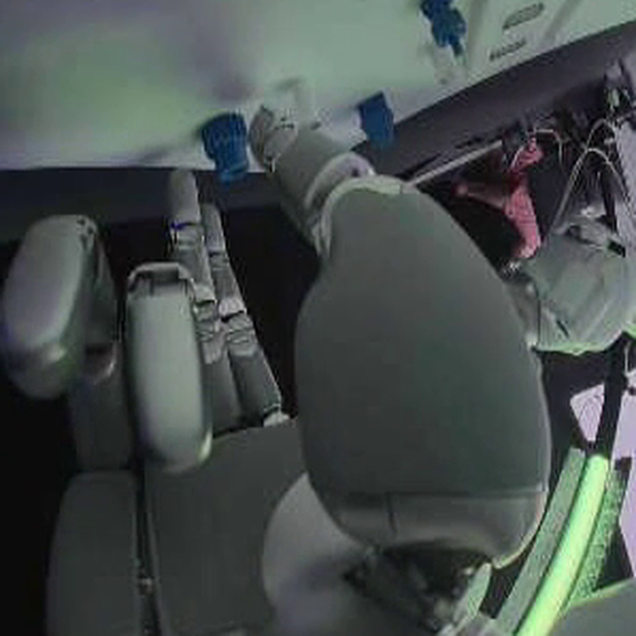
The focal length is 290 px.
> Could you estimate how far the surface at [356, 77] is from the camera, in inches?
5.0 in.
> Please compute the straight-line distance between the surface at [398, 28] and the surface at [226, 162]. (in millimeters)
92 mm.
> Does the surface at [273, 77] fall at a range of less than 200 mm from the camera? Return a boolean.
True
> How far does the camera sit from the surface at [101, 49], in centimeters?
4.7 cm.
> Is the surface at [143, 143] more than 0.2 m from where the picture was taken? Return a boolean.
False
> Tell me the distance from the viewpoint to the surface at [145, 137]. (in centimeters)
9.7 cm.
